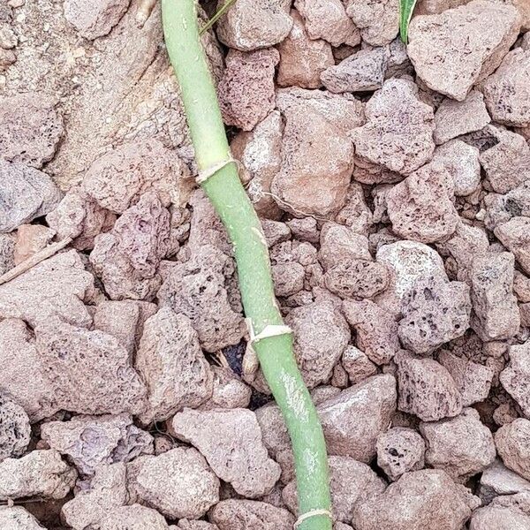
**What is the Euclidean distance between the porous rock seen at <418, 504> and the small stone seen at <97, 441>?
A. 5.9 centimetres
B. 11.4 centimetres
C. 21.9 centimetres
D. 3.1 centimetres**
B.

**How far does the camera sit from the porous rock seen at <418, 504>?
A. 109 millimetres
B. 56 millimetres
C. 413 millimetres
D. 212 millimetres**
C.

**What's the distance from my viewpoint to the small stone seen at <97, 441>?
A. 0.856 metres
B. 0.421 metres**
B.

